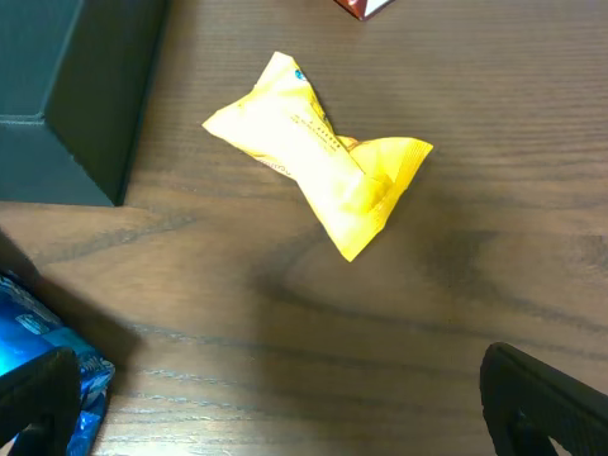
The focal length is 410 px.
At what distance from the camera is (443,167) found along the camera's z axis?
23.7cm

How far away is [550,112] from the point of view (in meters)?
0.256

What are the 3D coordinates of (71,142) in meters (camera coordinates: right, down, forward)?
(-0.099, -0.036, 0.167)

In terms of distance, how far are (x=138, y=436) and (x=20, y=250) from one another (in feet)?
0.378

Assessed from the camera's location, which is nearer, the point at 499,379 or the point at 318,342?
the point at 499,379

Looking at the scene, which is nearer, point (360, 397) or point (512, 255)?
point (360, 397)

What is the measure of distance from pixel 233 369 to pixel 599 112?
25.8 centimetres

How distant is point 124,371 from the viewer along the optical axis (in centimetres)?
18.7

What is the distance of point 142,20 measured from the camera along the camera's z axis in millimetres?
245

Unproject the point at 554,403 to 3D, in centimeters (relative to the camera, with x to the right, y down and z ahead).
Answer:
(4.1, 2.9, 7.1)

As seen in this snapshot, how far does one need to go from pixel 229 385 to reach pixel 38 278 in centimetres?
11.3

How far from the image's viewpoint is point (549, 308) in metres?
0.209

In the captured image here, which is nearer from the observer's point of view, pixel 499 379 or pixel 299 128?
pixel 499 379

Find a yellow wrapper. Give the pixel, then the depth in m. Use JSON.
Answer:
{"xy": [323, 151], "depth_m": 0.194}

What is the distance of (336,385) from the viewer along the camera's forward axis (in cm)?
19.0

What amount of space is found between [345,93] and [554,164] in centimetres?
12.6

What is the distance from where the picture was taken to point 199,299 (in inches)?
7.95

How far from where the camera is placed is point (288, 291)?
8.10 inches
